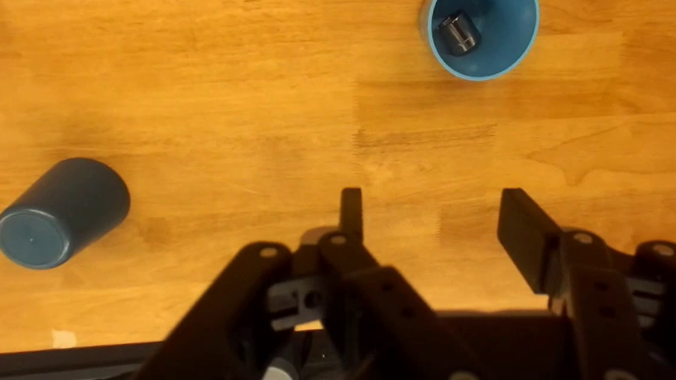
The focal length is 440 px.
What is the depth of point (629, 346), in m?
0.076
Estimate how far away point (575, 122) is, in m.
0.419
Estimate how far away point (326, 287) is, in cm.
11.5
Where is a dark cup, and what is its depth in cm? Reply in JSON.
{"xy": [72, 207], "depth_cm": 33.9}
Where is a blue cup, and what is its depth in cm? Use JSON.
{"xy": [509, 23], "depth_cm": 32.6}
